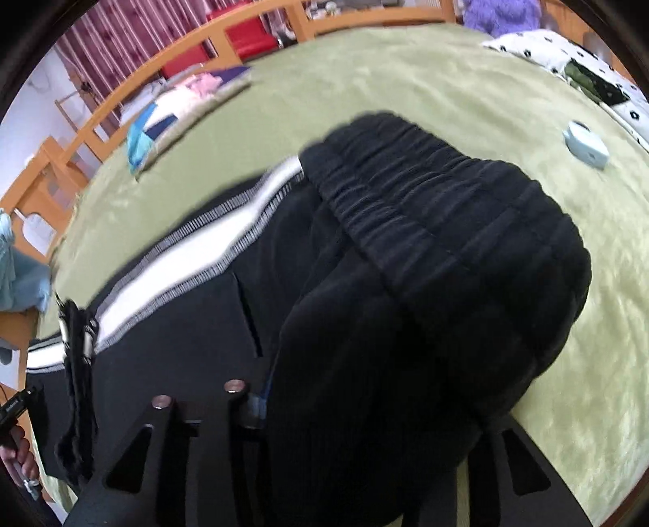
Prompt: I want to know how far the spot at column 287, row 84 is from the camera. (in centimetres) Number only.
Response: 38.1

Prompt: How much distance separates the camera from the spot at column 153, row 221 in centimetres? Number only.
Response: 26.5

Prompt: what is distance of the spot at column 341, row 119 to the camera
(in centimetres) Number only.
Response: 25.3

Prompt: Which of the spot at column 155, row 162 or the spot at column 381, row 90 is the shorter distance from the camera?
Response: spot at column 381, row 90

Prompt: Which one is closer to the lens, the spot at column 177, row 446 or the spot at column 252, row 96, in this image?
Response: spot at column 177, row 446

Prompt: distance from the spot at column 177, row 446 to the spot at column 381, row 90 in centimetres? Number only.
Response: 40.3

